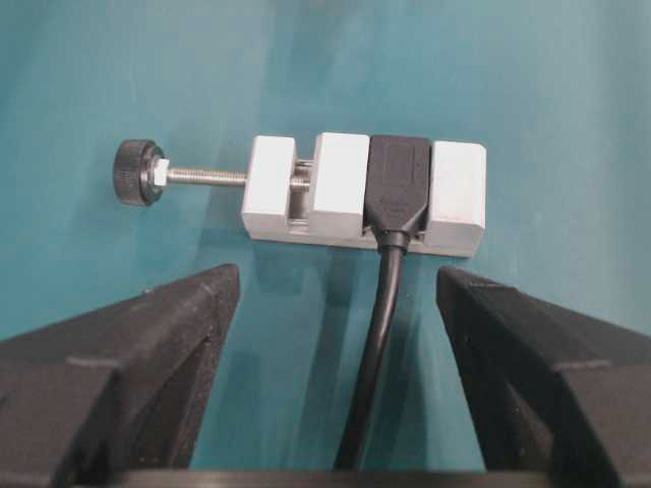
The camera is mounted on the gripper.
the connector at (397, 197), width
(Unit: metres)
Something like 0.016m.

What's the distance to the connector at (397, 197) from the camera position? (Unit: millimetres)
I'd say 167mm.

